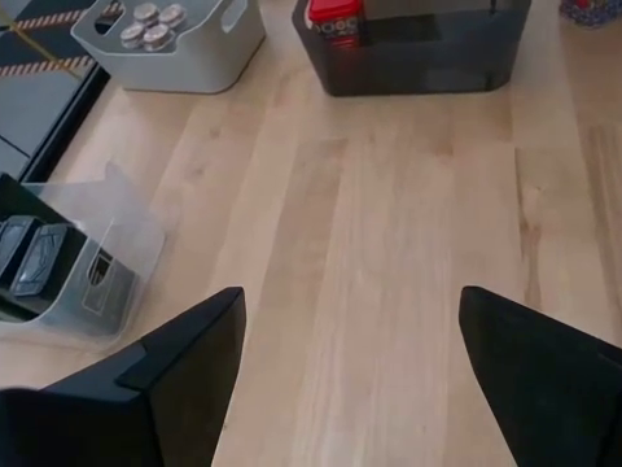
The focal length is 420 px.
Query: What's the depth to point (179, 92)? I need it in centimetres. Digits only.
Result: 50.3
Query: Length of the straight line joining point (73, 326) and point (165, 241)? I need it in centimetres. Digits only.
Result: 11.0
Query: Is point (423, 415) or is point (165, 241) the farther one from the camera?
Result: point (165, 241)
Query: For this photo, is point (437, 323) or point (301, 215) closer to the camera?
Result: point (437, 323)
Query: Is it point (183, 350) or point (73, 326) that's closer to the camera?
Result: point (183, 350)
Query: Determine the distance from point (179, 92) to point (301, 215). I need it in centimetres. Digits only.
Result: 25.9
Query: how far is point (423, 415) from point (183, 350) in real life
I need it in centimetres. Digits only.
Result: 22.0
